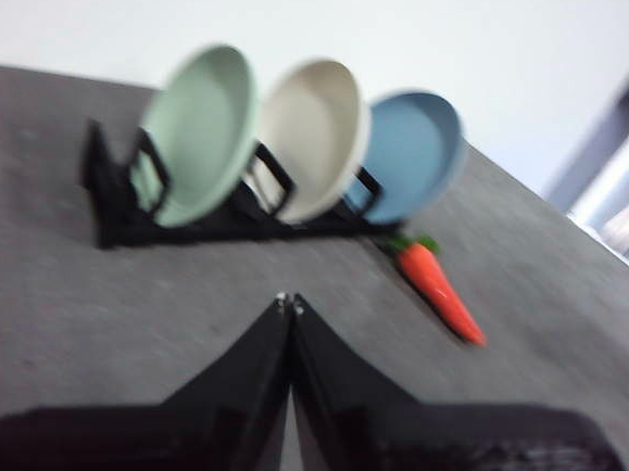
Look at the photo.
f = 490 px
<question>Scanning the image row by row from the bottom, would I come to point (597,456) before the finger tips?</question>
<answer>yes</answer>
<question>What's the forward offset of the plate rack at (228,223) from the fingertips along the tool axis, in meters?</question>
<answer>0.403</answer>
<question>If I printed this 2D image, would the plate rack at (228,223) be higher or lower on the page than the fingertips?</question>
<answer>higher</answer>
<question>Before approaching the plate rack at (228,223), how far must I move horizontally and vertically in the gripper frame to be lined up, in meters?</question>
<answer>0.069 left and 0.136 down</answer>
